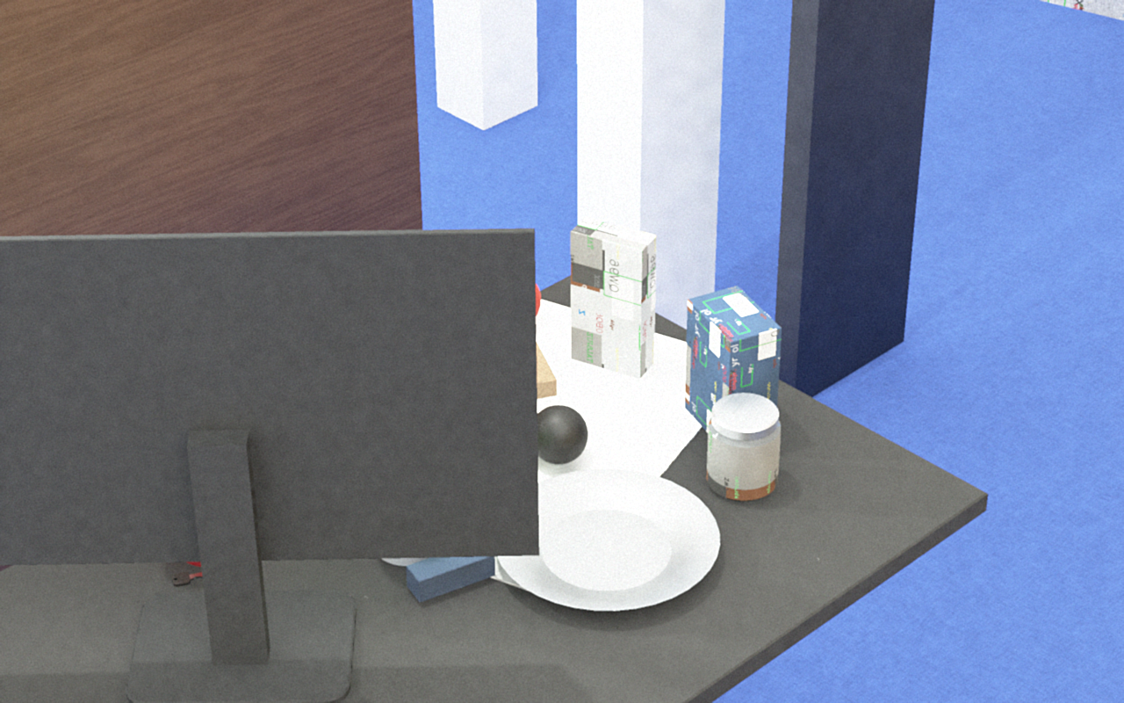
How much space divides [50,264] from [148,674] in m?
0.459

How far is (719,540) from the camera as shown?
246.4 centimetres

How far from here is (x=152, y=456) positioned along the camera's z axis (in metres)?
2.214

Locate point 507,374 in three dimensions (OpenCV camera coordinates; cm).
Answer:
(-5.0, 2.2, 217.0)

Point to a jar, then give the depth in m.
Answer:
(743, 447), 2.510 m

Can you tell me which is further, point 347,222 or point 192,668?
point 347,222

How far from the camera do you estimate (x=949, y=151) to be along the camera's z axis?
4745mm

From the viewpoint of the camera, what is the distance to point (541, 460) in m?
2.616

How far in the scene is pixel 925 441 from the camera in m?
3.926

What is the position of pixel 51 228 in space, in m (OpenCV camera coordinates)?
(-0.597, -0.143, 2.737)

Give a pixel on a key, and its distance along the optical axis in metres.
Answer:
(184, 578), 2.449 metres

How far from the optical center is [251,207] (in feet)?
9.680

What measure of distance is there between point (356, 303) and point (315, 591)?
16.60 inches

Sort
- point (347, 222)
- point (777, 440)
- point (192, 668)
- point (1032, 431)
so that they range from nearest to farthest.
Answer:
point (192, 668) < point (777, 440) < point (347, 222) < point (1032, 431)

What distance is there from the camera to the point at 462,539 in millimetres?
2278

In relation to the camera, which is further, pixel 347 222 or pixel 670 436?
pixel 347 222

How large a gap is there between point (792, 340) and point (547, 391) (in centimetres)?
128.6

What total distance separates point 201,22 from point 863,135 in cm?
138.6

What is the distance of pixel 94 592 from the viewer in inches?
95.90
